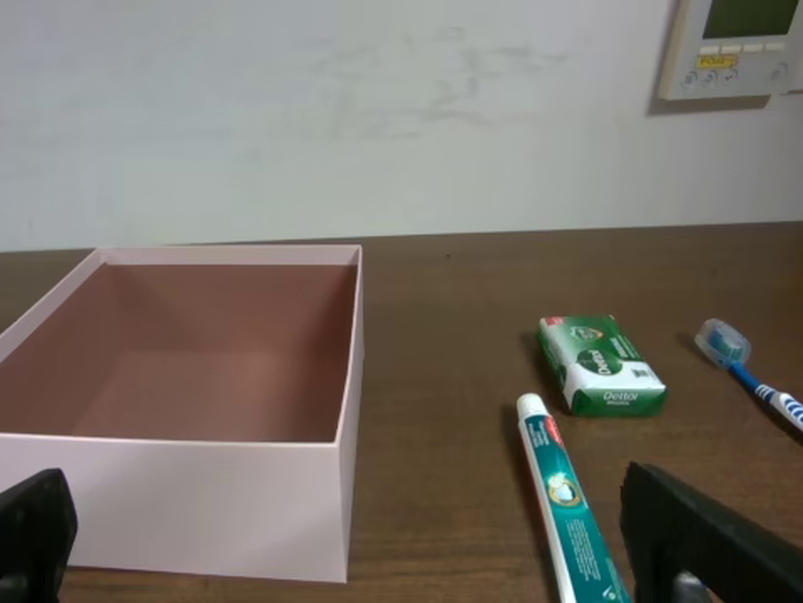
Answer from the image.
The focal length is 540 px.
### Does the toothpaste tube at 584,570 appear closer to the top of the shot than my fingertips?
No.

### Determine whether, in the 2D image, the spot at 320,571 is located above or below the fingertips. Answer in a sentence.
In the 2D image, the spot at 320,571 is below the fingertips.

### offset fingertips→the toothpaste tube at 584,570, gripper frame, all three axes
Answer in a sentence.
I can touch the toothpaste tube at 584,570 with my fingertips by moving 11.4 centimeters to the right, 14.2 centimeters down and 10.0 centimeters forward.

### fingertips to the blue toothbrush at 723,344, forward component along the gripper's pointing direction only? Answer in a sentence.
For the fingertips to be even with the blue toothbrush at 723,344, the arm must advance 27.1 centimeters.

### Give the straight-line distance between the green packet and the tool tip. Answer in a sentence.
The Euclidean distance from the gripper fingertips to the green packet is 30.3 centimeters.

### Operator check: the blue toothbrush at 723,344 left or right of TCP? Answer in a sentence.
With the gripper as reference, the blue toothbrush at 723,344 sits to the right.

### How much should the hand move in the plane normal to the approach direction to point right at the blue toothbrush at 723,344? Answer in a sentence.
The gripper should go 28.1 centimeters to the right and 12.0 centimeters down.

